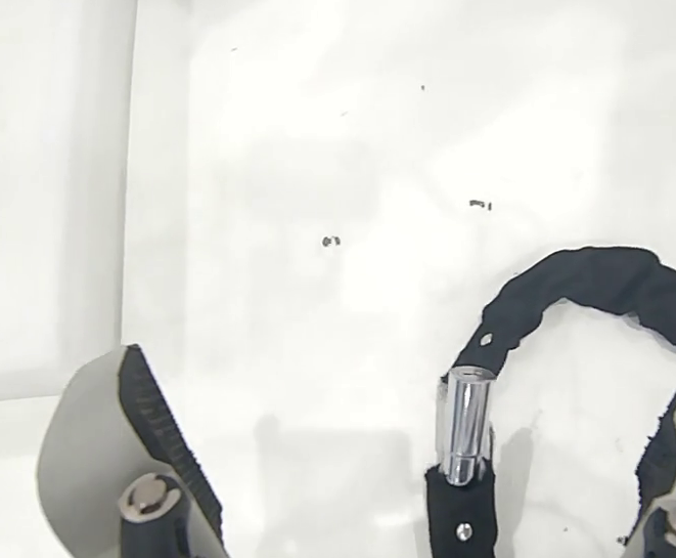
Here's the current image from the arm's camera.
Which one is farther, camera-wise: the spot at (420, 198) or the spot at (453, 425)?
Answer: The spot at (420, 198)
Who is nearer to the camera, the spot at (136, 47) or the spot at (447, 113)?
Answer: The spot at (447, 113)
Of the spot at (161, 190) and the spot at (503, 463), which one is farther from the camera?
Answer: The spot at (161, 190)
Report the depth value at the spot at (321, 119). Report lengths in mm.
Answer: 292 mm
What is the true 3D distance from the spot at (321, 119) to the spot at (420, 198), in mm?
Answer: 73 mm
